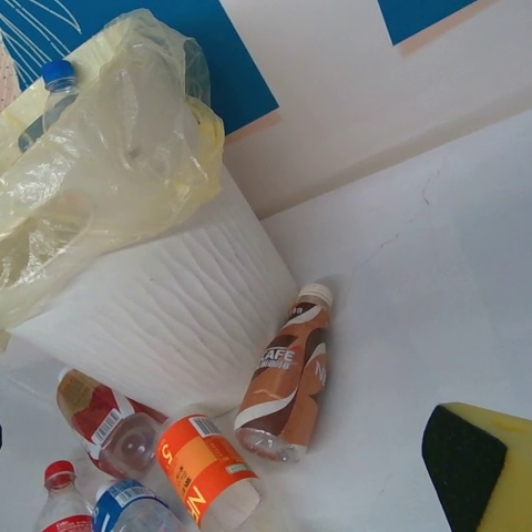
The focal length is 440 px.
Question: Relative to my fingertips, how far to the side is the white cap at (314, 288) in cm? No need to be exact. Tell me briefly.
Answer: 10 cm right, more or less.

Question: How far does the arm still need to advance before the fingertips are even with the white cap at (314, 288) in cm? No need to be exact. Answer in a sentence.
Answer: I'd say 30 cm.

